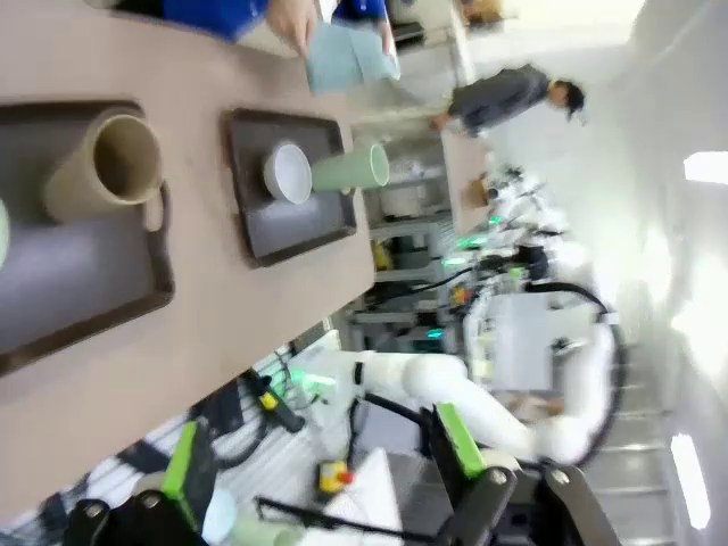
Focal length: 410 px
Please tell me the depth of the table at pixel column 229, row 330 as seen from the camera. Along the camera's viewing axis, the table at pixel column 229, row 330 is 0.658 m out.
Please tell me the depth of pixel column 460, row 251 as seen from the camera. Along the camera's viewing axis, pixel column 460, row 251 is 2.533 m out.
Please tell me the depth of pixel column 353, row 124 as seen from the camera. Along the camera's viewing axis, pixel column 353, row 124 is 2.838 m out.
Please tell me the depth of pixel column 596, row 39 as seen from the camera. Along the camera's viewing axis, pixel column 596, row 39 is 2.840 m out.
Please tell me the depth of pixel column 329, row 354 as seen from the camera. Along the camera's viewing axis, pixel column 329, row 354 is 1.078 m out.
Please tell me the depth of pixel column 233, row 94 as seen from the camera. Along the camera's viewing axis, pixel column 233, row 94 is 0.679 m out.
